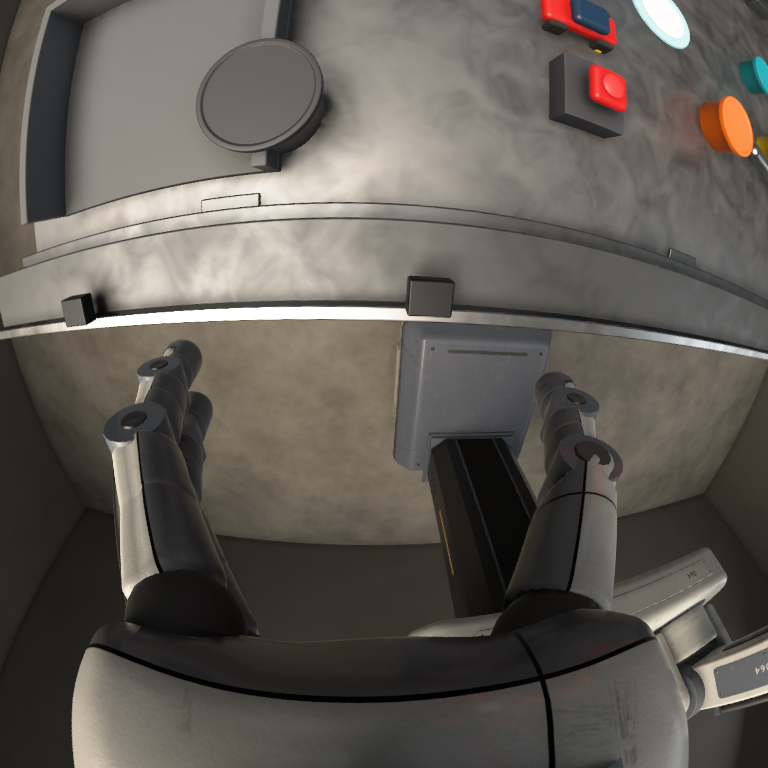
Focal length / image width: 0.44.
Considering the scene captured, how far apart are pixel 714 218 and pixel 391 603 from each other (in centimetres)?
178.9

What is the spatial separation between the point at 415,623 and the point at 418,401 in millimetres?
1115

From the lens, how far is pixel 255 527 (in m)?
1.644

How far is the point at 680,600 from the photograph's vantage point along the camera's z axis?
293mm

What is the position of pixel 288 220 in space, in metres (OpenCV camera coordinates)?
(-0.080, -0.136, 0.255)

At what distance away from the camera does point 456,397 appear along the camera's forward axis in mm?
996

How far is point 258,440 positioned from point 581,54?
1.514 metres

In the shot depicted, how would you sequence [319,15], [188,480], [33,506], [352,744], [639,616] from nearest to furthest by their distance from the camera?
[352,744] → [188,480] → [319,15] → [639,616] → [33,506]

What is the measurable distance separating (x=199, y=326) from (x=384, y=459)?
920 mm

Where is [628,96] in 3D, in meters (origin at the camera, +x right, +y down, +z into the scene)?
(0.307, -0.361, 0.238)

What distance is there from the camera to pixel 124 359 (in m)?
1.150

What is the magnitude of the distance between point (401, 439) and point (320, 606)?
0.988m

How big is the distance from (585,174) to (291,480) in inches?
59.60

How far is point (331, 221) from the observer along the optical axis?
0.258m

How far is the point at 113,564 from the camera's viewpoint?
132.5 cm

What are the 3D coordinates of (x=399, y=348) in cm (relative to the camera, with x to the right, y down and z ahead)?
(4.9, -11.3, 108.1)

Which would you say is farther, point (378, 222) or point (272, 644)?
point (378, 222)

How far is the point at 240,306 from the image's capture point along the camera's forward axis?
0.270 metres

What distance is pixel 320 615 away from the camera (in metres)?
1.332

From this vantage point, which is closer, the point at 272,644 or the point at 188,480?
the point at 272,644

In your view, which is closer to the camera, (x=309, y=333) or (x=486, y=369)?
(x=486, y=369)

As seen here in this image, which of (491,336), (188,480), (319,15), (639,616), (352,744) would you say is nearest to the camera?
(352,744)

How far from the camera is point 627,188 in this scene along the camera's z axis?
0.986ft
